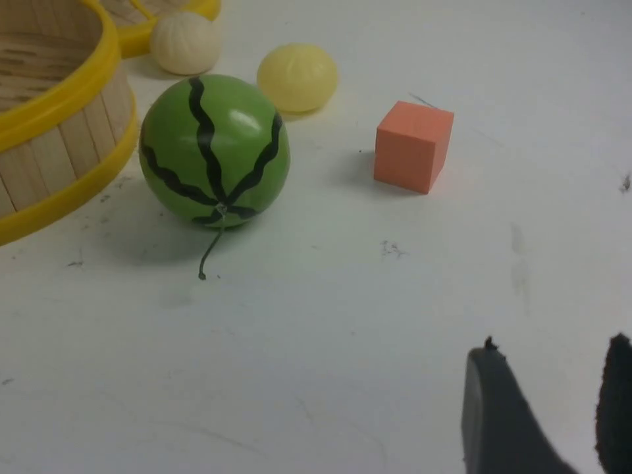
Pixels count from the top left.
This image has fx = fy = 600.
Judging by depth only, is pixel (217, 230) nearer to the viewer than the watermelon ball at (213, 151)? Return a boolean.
False

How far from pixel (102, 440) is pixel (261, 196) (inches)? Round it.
5

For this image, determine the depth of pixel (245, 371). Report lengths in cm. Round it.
26

